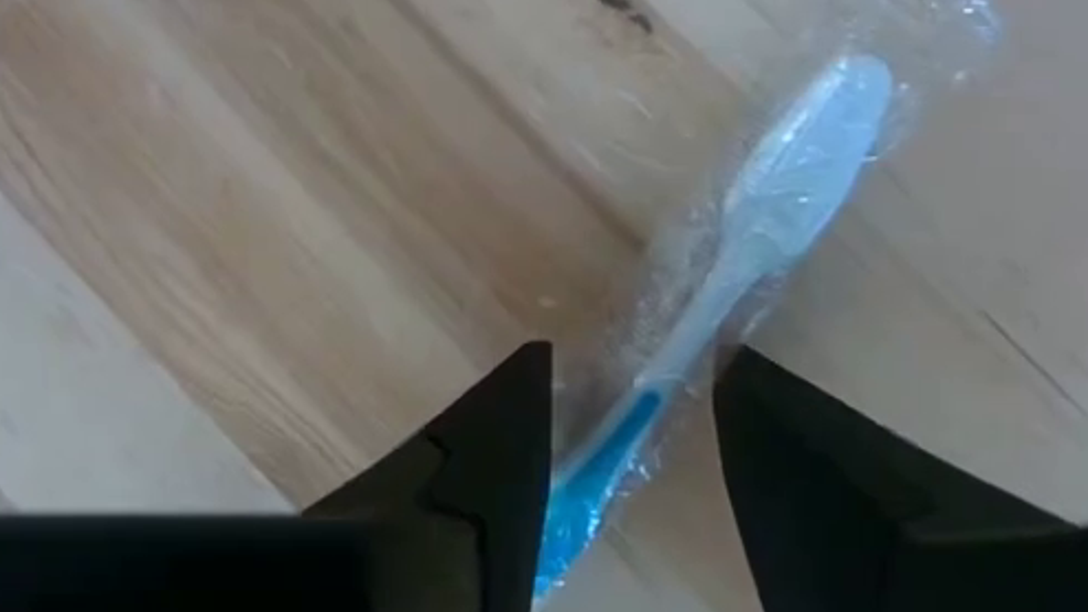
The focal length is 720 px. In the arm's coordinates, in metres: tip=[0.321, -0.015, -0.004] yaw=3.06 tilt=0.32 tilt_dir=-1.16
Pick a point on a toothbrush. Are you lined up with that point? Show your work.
Toothbrush: pixel (793, 183)
Where the gripper would land: (638, 359)
Error right in the image ≈ 0.023 m
Error up in the image ≈ 0.029 m
Image right, in the arm's axes = (cos(yaw), sin(yaw)) = (cos(3.06), sin(3.06)) = (-0.997, 0.082)
Image up, in the arm's axes = (-sin(yaw), cos(yaw)) = (-0.082, -0.997)
Move = error right × image right + error up × image up = 0.023 × (-0.997, 0.082) + 0.029 × (-0.082, -0.997) = (-0.025, -0.027) m
New position = tip + move = (0.321, -0.015) + (-0.025, -0.027) = (0.296, -0.042) m
Length of the move = √((-0.025)² + (-0.027)²) = 0.037 m
Lined up (within 0.02 m)? 0.037 ≥ 0.02, so no
